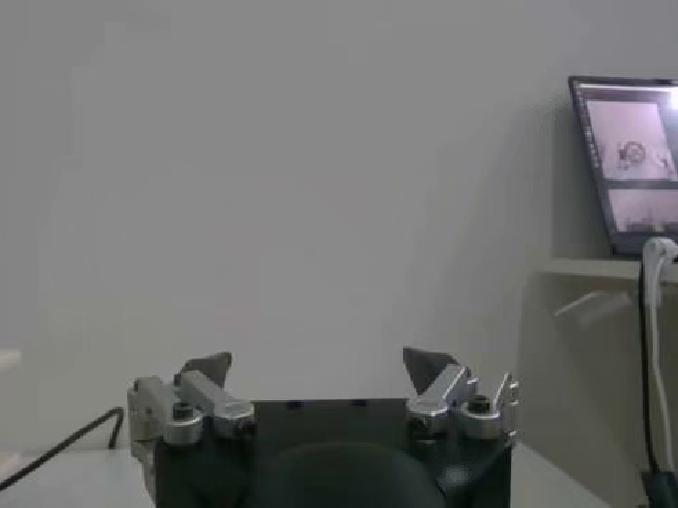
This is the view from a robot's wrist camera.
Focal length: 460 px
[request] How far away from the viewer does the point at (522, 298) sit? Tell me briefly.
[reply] The point at (522, 298) is at a depth of 66.9 cm.
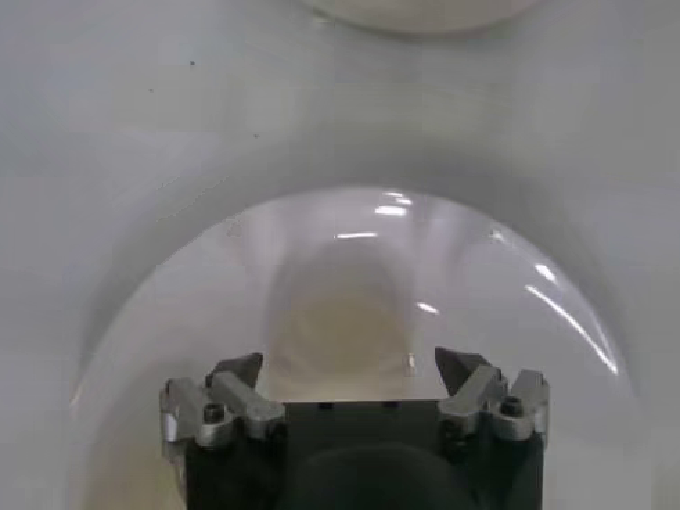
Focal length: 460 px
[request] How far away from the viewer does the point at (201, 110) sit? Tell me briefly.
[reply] The point at (201, 110) is at a depth of 28.2 cm.
